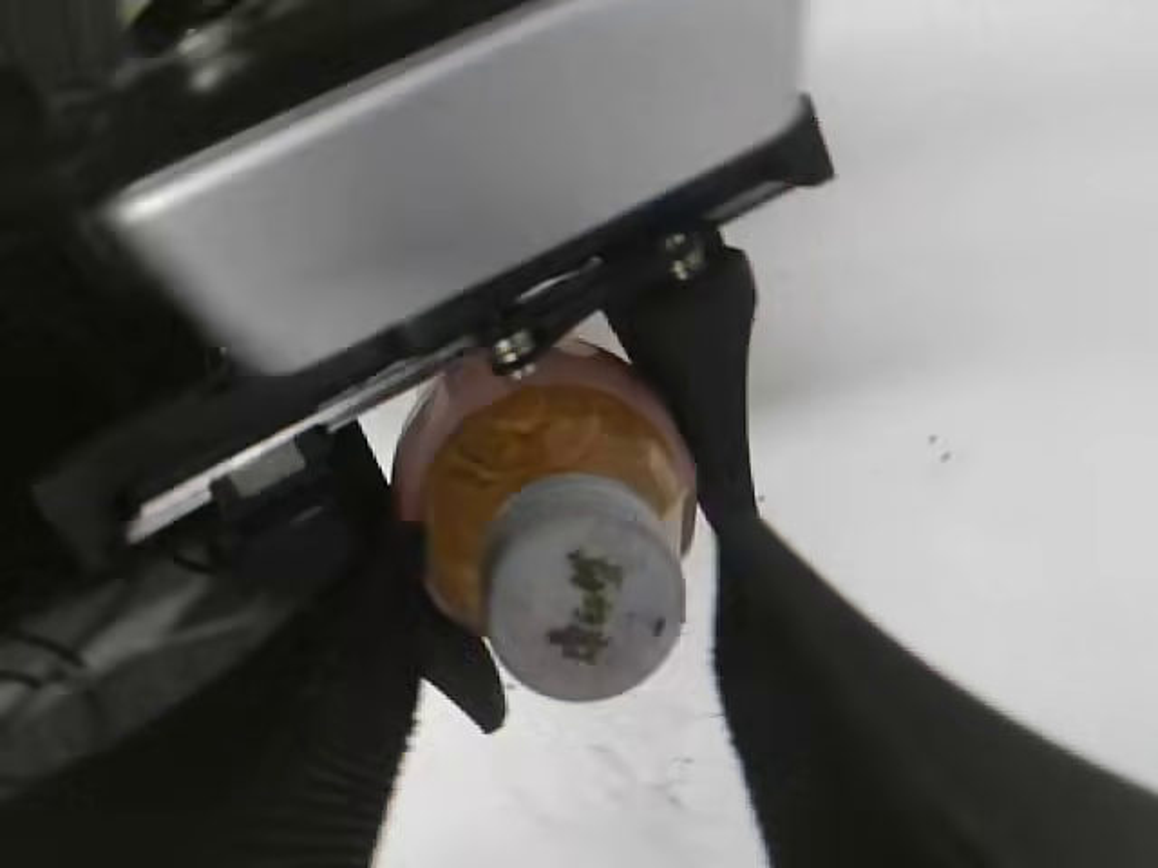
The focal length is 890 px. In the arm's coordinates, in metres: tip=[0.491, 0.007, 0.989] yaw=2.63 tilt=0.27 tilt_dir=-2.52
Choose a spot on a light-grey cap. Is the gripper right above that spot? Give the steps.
Light-grey cap: pixel (583, 603)
Spot straight below the gripper: (574, 584)
Gap right in the image ≈ 0.001 m
Gap up in the image ≈ -0.003 m
Image right, in the arm's axes = (cos(yaw), sin(yaw)) = (cos(2.63), sin(2.63)) = (-0.872, 0.490)
Image up, in the arm's axes = (-sin(yaw), cos(yaw)) = (-0.490, -0.872)
Move = gap right × image right + gap up × image up = 0.001 × (-0.872, 0.490) + (-0.003) × (-0.490, -0.872) = (0.001, 0.003) m
New position = tip + move = (0.491, 0.007) + (0.001, 0.003) = (0.492, 0.010) m
Length of the move = √(0.001² + 0.003²) = 0.003 m
Lined up (within 0.02 m)? 0.003 < 0.02, so yes
